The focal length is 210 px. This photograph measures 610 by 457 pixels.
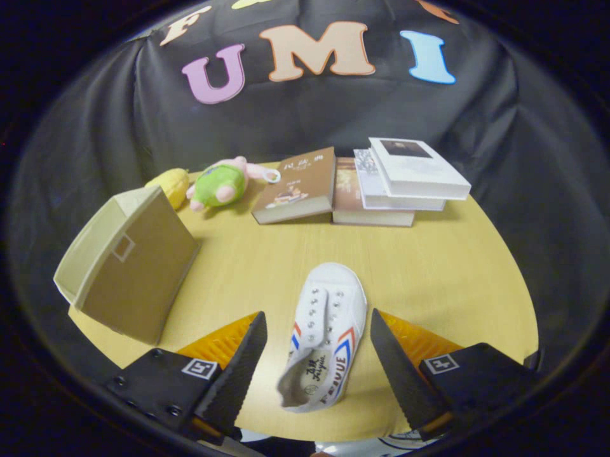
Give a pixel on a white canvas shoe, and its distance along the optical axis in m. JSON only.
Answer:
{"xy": [325, 333], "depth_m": 0.200}

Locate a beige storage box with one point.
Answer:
[128, 263]

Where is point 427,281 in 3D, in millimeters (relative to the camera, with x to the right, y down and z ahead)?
(185, 92, 268)

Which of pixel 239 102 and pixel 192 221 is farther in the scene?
pixel 239 102

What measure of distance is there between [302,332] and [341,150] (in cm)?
71.6

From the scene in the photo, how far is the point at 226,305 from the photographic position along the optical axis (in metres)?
0.30

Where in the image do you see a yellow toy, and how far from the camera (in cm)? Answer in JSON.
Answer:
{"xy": [170, 185], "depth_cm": 49.1}

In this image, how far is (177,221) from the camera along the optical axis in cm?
34.1

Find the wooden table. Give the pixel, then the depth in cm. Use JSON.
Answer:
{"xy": [448, 266], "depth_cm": 27.8}

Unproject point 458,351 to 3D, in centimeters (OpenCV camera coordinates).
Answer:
(7.1, 6.6, 6.1)

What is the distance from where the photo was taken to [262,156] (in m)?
0.81

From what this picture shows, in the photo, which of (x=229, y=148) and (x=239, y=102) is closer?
(x=239, y=102)

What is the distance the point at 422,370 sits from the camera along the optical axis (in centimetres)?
5.9

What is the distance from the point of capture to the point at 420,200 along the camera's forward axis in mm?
335

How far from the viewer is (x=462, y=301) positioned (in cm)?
22.5

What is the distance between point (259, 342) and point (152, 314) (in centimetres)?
26.6

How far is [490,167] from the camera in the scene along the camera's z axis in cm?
53.6

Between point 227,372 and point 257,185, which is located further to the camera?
point 257,185

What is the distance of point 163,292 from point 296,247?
262 mm

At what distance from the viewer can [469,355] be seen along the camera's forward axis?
0.05 m

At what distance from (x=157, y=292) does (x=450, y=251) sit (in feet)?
1.67
